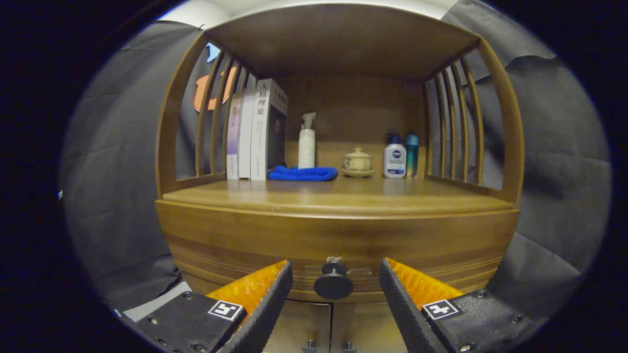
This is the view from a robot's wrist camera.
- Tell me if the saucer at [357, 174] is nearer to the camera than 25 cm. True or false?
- false
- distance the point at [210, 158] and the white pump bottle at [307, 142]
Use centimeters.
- approx. 24.8 cm
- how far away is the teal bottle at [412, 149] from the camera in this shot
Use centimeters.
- approx. 46.6 cm
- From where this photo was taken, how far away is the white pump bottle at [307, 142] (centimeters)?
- approx. 48.3 cm
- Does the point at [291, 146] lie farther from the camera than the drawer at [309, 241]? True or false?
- true
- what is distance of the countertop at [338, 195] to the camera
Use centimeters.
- approx. 24.7 cm
